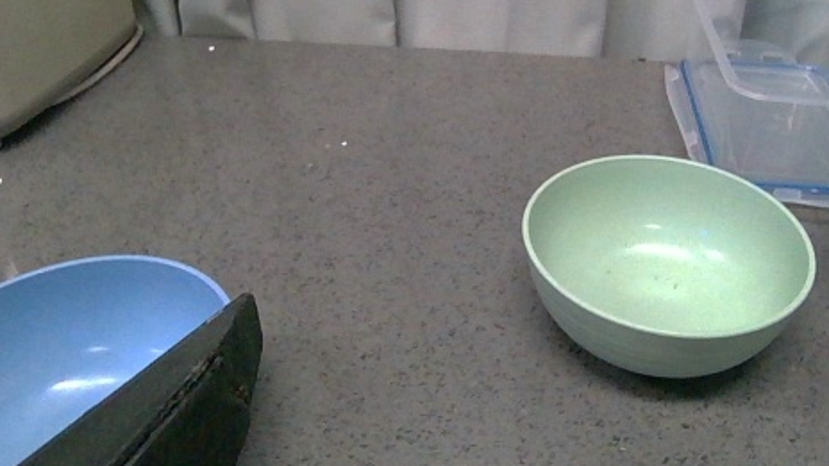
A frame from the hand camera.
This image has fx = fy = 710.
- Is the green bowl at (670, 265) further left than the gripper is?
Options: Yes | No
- No
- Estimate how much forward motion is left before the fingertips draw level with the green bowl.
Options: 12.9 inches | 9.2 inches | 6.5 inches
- 9.2 inches
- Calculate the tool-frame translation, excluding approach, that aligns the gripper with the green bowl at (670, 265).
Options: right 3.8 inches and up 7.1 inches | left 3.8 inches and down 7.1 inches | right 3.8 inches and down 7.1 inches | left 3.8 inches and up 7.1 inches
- right 3.8 inches and down 7.1 inches
